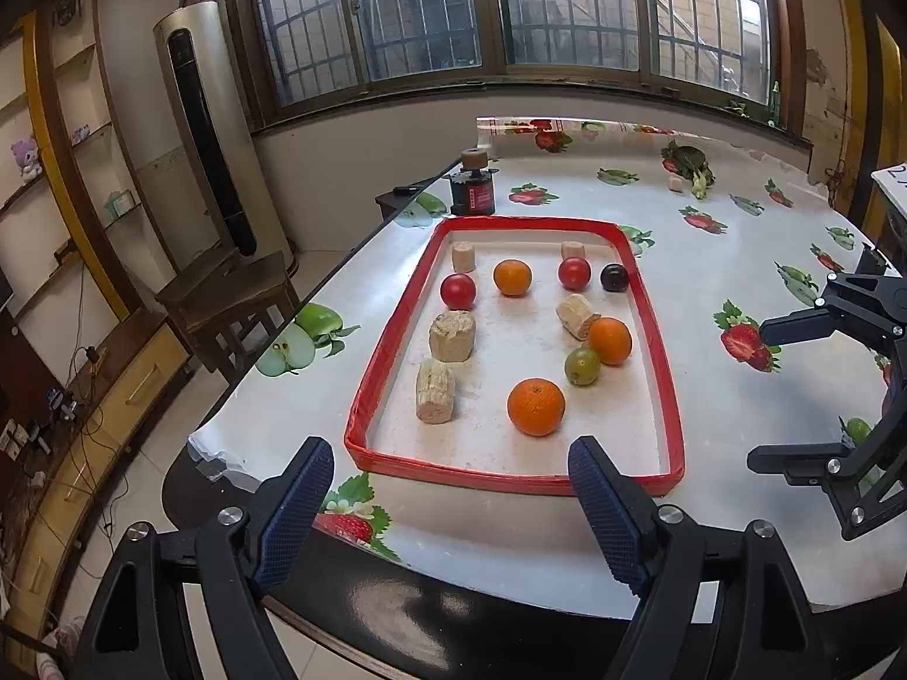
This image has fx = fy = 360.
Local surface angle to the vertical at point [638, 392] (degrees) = 88°
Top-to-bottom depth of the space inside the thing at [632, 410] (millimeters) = 27mm
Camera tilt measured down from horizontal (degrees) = 44°
